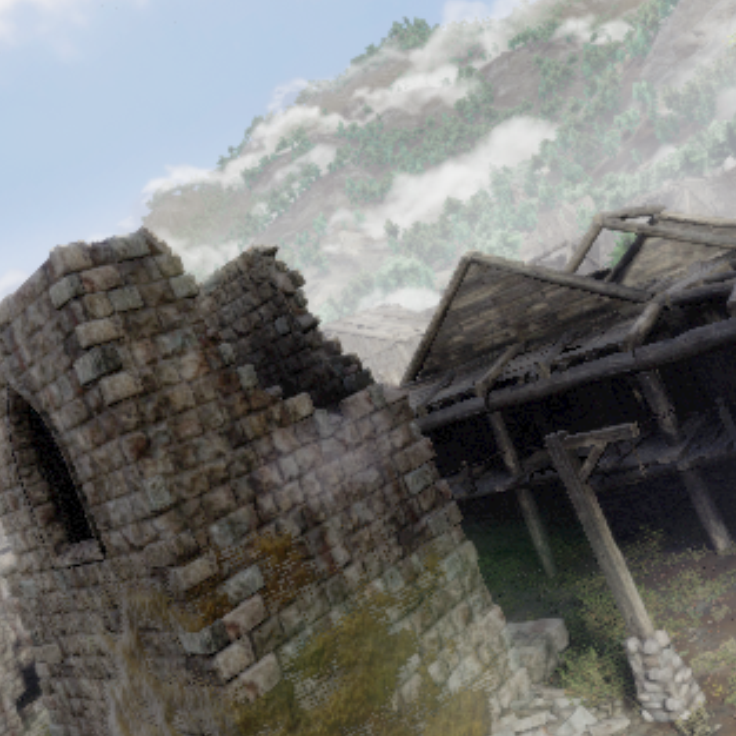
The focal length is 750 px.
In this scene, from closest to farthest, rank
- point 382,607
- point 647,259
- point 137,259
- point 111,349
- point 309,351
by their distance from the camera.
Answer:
point 111,349
point 137,259
point 382,607
point 309,351
point 647,259

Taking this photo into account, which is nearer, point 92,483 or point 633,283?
point 92,483

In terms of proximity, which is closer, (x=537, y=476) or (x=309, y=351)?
(x=309, y=351)

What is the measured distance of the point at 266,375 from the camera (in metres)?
16.6

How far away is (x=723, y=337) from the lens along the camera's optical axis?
17395 mm

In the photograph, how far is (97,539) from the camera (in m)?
11.6

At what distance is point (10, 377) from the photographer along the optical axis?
1235 centimetres

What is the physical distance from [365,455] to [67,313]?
5771mm

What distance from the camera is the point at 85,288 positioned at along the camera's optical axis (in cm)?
1049

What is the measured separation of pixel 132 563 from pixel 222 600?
159 cm

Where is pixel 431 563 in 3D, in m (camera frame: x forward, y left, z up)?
(13.95, -1.02, -3.49)

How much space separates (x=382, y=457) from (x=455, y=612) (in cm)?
304

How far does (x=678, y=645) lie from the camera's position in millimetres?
15399

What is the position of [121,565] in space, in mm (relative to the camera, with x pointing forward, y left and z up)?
(11424, 3898, -3087)

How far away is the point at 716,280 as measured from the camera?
70.9 feet

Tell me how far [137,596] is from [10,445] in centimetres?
405

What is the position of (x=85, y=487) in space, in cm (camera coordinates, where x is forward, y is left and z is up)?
(1156, 454, -192)

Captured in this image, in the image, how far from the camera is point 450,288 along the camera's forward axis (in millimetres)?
23951

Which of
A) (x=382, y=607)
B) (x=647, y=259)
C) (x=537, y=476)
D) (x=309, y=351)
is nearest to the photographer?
(x=382, y=607)

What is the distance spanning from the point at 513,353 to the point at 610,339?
361 cm

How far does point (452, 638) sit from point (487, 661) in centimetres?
98

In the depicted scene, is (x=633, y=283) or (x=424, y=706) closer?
(x=424, y=706)

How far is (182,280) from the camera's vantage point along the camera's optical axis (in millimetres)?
11720
